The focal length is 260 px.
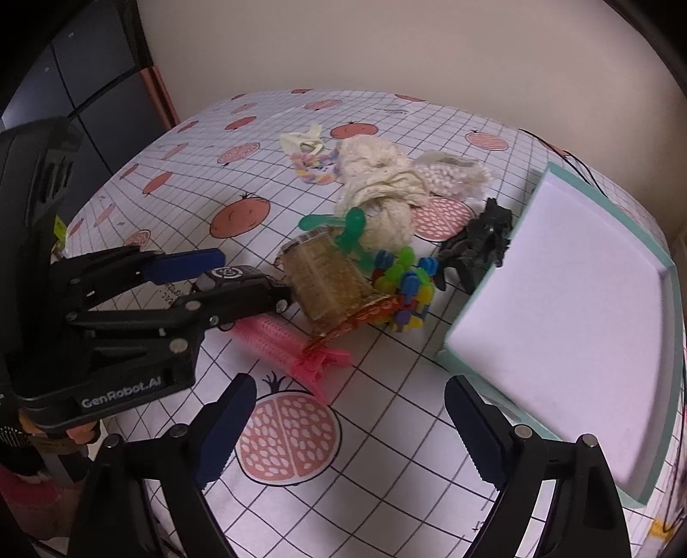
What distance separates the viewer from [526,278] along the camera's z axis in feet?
0.57

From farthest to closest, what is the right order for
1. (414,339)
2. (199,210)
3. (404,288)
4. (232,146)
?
(232,146), (199,210), (414,339), (404,288)

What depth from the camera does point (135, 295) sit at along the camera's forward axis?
21.7 centimetres

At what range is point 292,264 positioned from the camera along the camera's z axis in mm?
167

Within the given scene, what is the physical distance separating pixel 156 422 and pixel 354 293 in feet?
0.59

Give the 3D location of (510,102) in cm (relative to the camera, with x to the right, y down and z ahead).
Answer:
(29.8, -36.7, 30.9)

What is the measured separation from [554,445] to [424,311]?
10.5cm

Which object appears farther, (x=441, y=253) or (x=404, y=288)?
(x=441, y=253)

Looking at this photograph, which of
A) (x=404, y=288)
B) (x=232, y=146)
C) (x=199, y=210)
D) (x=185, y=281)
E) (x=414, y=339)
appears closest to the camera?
(x=404, y=288)

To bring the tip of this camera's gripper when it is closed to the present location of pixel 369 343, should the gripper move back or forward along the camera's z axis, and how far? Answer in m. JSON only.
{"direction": "forward", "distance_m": 0.037}

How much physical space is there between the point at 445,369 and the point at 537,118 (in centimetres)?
49.3

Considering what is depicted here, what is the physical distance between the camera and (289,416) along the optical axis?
0.15m

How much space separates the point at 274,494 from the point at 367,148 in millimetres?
264

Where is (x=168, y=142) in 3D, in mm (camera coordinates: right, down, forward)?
(-480, -430, 488)

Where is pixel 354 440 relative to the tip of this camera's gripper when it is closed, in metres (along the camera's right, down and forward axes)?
(0.003, 0.043, 0.008)

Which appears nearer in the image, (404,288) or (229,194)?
(404,288)

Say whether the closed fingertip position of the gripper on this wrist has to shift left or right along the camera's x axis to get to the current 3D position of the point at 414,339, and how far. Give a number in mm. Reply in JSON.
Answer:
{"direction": "right", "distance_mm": 41}

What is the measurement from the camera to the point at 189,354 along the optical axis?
0.08m

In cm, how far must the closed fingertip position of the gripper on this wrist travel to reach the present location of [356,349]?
3.7

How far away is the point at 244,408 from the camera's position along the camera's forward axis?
0.09m

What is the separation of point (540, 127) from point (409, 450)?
1.783ft

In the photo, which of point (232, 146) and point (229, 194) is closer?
point (229, 194)

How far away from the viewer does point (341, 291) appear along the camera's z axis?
141 millimetres

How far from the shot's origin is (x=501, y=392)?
0.374ft

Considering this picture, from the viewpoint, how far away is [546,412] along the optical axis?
124 mm

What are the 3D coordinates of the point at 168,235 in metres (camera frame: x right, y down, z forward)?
(-0.214, -0.080, 0.256)

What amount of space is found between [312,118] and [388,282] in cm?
39.3
